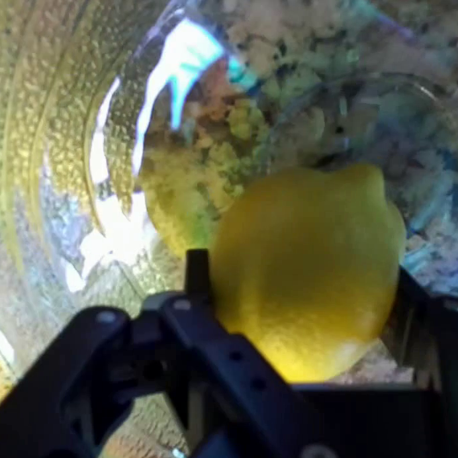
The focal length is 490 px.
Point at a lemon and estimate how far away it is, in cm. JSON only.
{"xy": [310, 239], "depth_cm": 13.6}
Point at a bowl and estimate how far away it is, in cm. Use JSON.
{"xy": [119, 108], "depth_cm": 21.7}
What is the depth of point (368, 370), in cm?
27.8
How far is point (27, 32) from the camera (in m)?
0.147
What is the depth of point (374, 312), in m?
0.138
